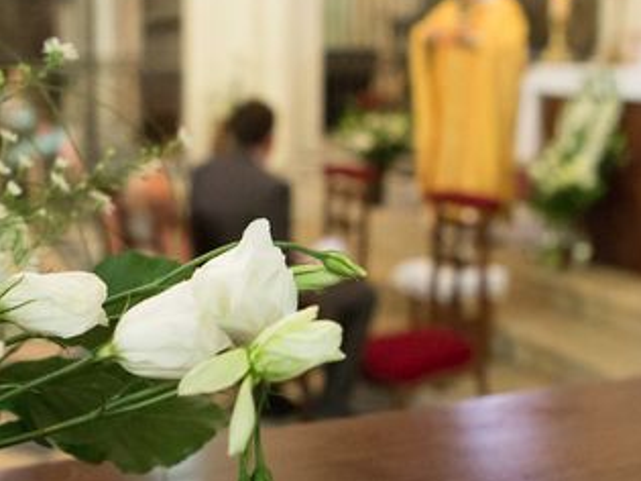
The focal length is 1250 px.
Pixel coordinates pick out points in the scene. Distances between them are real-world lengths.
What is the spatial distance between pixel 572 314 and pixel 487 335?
4.43 feet

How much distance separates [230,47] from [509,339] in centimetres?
306

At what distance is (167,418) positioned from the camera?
86 cm

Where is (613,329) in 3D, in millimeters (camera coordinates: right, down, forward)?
(1312, 394, 5851)

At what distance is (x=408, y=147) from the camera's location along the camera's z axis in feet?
26.0

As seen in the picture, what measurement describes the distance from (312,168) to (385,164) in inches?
19.2

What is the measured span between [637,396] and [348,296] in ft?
8.02

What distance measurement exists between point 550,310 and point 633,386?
4414 millimetres

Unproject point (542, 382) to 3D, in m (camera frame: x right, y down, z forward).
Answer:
(0.94, 0.60, 5.55)

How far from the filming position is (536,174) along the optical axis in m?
6.31

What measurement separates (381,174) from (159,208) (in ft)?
11.2

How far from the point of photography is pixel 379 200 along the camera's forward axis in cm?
776

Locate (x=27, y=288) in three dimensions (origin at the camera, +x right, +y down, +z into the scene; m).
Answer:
(-0.19, 0.03, 0.79)

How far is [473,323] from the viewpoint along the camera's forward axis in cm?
511

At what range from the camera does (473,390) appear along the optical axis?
534 centimetres

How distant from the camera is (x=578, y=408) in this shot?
1766 mm

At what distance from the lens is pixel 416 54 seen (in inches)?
274

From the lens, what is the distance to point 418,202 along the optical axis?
29.0ft

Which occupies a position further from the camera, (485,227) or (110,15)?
(110,15)

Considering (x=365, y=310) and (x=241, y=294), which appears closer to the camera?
(x=241, y=294)

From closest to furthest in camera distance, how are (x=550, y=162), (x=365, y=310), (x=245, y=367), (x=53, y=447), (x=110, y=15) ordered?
1. (x=245, y=367)
2. (x=53, y=447)
3. (x=365, y=310)
4. (x=550, y=162)
5. (x=110, y=15)

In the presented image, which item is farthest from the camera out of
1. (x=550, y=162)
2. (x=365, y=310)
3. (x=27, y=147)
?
(x=550, y=162)

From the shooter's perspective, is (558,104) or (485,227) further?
(558,104)
